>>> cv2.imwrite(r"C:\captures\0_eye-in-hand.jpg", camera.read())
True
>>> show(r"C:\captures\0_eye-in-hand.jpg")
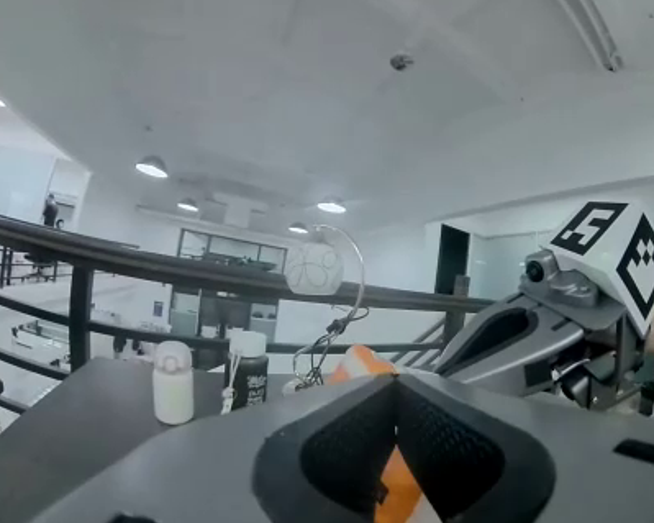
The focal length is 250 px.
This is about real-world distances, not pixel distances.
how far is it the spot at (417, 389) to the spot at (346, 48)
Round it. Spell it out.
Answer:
Three hundred thirty-six centimetres
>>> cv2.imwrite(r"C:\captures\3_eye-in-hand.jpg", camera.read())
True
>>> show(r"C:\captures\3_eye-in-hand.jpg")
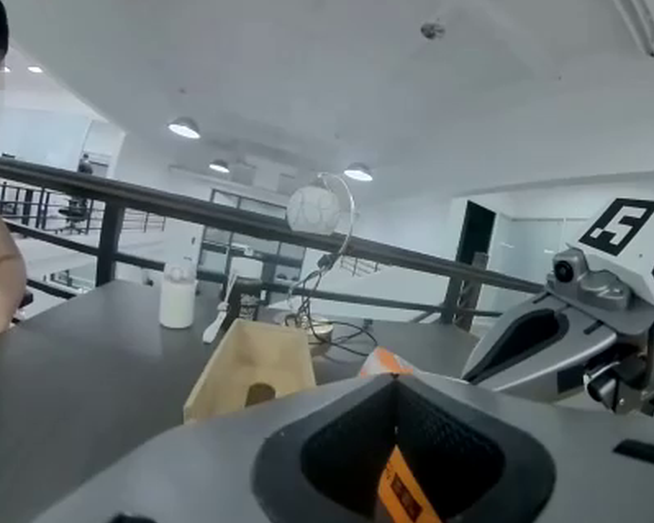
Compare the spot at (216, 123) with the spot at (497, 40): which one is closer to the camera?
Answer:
The spot at (497, 40)
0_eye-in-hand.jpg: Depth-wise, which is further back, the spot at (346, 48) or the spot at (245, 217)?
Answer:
The spot at (245, 217)
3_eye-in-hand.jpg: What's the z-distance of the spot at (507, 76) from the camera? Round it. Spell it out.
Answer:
Two hundred eleven centimetres
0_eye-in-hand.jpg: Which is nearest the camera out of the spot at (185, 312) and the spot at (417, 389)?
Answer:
The spot at (417, 389)
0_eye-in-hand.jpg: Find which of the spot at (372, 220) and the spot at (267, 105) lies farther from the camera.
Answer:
The spot at (372, 220)
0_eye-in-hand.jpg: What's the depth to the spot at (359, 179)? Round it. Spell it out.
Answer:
Four hundred ninety-six centimetres
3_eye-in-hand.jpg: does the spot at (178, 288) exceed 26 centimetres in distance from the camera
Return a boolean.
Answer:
True
